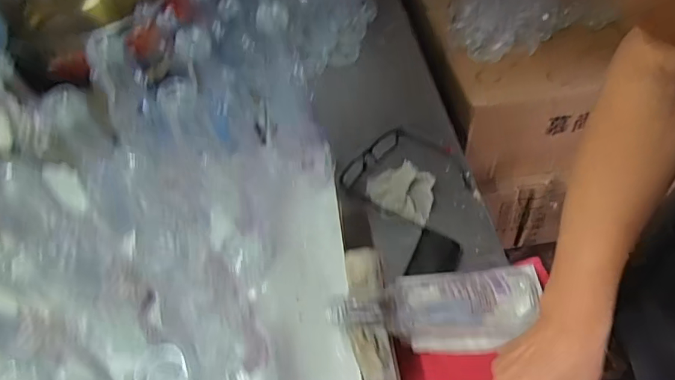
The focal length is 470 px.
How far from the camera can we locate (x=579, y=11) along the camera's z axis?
1.02m

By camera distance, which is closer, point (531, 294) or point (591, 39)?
point (531, 294)

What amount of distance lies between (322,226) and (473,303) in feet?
0.62

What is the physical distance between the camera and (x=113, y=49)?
0.38 metres

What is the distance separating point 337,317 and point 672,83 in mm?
305

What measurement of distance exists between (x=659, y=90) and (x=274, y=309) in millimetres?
371

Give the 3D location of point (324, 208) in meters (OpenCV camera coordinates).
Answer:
(-0.015, 0.022, 0.545)

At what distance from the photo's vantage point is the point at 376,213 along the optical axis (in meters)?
0.64

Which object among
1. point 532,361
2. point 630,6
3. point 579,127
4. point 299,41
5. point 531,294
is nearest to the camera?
point 630,6

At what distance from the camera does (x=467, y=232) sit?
61.7cm

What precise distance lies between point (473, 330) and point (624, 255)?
0.523ft

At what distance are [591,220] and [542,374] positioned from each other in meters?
0.13

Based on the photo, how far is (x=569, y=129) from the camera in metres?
0.97

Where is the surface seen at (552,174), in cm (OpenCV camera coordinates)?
(47.5, -3.4, 103.1)

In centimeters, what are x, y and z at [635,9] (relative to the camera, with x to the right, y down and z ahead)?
(18.8, -11.4, 29.4)

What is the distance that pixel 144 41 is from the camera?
67.1 centimetres

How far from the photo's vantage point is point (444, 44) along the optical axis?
3.414 feet

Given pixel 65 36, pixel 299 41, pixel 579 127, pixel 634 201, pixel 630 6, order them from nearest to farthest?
pixel 630 6 < pixel 634 201 < pixel 65 36 < pixel 299 41 < pixel 579 127

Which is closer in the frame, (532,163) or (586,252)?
(586,252)

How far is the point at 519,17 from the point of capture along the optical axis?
960 millimetres

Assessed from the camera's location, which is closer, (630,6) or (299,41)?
(630,6)

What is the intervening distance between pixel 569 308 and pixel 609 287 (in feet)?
0.11

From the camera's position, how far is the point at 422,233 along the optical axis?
0.62 m
